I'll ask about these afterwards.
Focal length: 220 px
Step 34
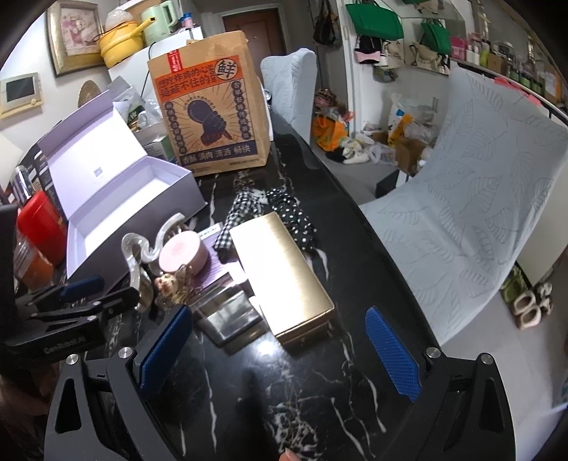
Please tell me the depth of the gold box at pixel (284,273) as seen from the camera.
Looks like 15.7 centimetres.
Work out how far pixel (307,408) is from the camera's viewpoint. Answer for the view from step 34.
It's about 12.2 centimetres away.
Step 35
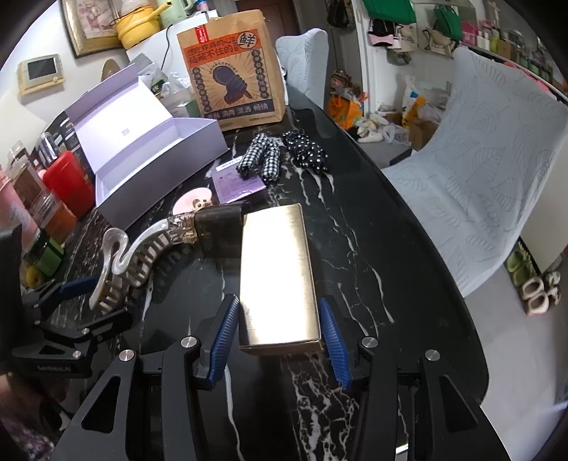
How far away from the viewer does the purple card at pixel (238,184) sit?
Its depth is about 23.2 centimetres.
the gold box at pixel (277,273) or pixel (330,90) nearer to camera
The gold box at pixel (277,273) sits closer.
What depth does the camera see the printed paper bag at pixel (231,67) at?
I'd estimate 28.5 centimetres.
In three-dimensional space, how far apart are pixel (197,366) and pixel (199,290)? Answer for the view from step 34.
Around 6.9 centimetres, point to point.
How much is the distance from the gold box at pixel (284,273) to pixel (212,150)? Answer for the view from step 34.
roughly 26.7 centimetres
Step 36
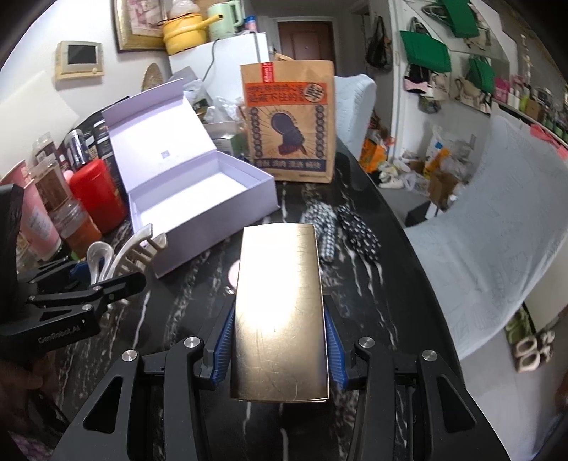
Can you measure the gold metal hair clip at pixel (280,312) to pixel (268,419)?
roughly 12.9 centimetres
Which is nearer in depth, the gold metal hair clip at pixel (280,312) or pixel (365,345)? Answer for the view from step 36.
pixel (365,345)
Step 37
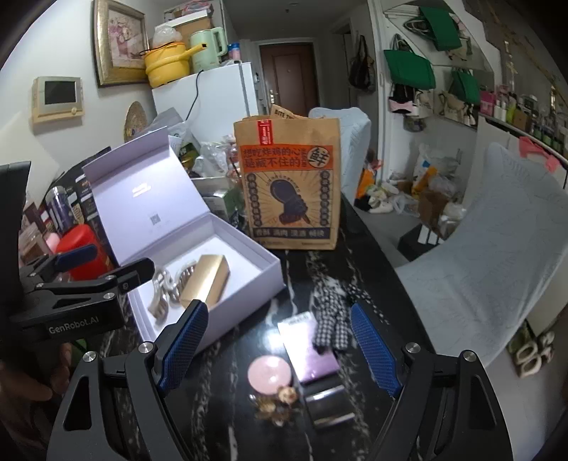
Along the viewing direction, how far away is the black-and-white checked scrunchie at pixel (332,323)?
The camera is 25.0 centimetres from the black-and-white checked scrunchie at pixel (332,323).
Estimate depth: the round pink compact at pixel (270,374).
Roughly 21.5 centimetres.
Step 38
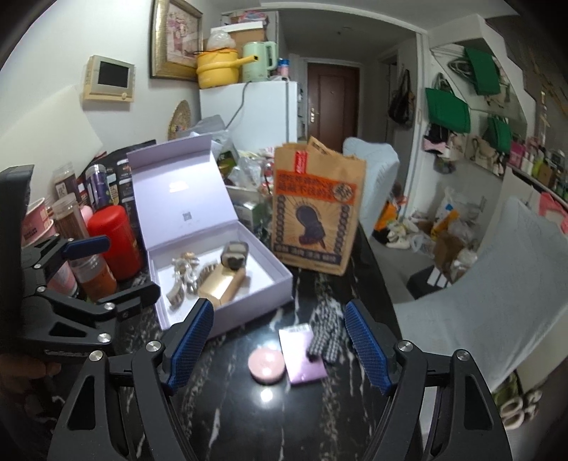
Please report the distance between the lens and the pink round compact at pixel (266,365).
That's 25.5 centimetres.
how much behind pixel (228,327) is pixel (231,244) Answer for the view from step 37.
13.8 centimetres farther.
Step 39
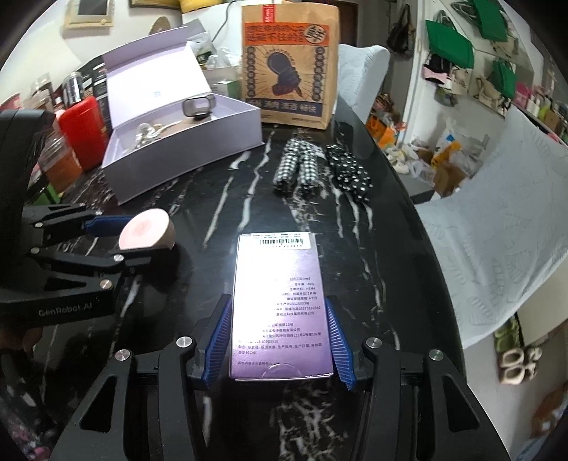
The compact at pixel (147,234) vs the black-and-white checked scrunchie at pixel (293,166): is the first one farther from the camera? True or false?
False.
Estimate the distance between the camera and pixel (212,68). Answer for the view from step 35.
28.4 centimetres, roughly.
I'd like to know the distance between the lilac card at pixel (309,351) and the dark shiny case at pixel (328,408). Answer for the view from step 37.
roughly 7.7 centimetres
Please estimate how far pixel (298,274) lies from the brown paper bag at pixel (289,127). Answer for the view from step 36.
31.4 centimetres
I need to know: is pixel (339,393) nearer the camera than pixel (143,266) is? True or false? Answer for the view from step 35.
True.
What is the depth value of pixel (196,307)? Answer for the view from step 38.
10.2 centimetres.
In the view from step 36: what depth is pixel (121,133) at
Approximately 37.7 centimetres.
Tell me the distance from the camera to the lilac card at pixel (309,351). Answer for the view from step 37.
Close to 23.8 centimetres.
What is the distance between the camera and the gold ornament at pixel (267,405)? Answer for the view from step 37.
Its depth is about 19.0 centimetres.
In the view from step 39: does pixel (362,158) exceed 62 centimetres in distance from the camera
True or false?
False.
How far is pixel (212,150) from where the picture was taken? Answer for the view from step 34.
That's 32.5 centimetres.
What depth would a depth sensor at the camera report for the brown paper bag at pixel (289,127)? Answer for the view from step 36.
That's 34.3 centimetres.
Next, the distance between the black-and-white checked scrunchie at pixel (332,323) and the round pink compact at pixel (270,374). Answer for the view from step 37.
It comes to 9.7 centimetres.
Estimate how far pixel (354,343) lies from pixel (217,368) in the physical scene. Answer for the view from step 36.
About 5.5 centimetres, straight-line.
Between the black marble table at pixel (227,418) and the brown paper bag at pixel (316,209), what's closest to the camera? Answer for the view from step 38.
The nearer one is the black marble table.
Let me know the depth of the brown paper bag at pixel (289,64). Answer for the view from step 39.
It's roughly 26.3 centimetres from the lens.
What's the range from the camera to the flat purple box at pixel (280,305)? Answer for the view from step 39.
11.1 centimetres.
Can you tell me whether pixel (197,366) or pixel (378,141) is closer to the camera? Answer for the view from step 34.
Pixel (197,366) is in front.
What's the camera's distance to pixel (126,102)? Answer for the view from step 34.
Close to 42.6 centimetres.
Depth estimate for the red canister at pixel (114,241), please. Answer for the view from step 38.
It's roughly 35.5 centimetres from the lens.
